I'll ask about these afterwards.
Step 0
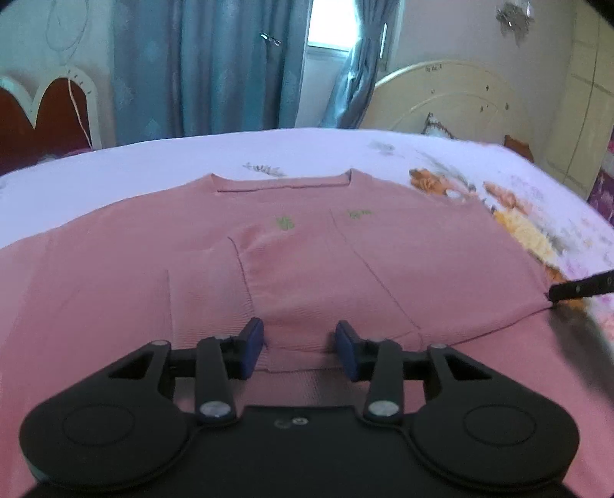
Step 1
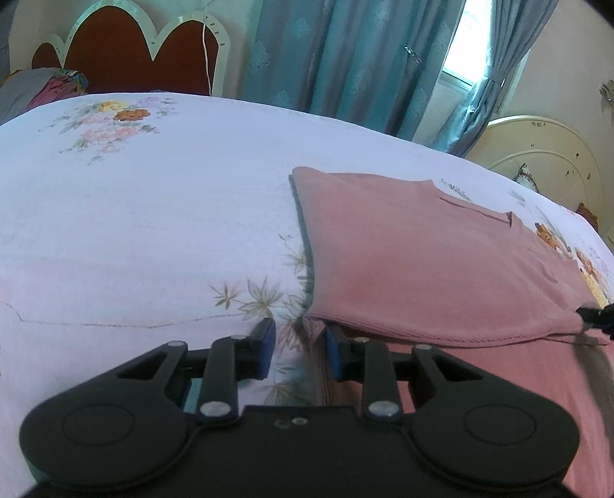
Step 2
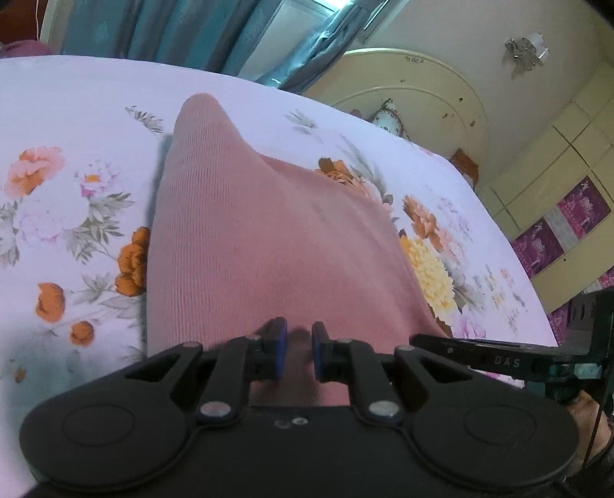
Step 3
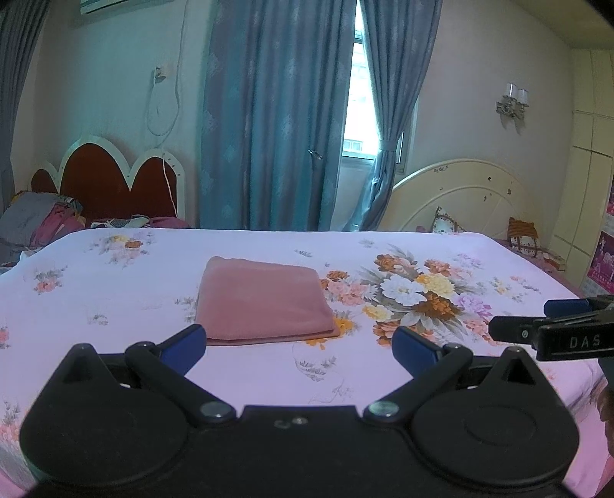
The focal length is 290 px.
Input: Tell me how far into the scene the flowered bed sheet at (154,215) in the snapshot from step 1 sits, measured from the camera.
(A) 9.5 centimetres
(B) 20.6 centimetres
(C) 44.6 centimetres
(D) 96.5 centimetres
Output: B
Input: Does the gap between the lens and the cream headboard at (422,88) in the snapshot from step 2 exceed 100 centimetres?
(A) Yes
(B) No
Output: A
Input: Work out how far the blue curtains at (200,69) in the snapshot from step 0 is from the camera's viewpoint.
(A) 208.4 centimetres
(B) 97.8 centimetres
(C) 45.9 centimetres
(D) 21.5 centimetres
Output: B
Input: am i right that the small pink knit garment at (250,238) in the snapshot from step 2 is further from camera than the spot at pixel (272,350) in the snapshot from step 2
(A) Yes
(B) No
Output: A
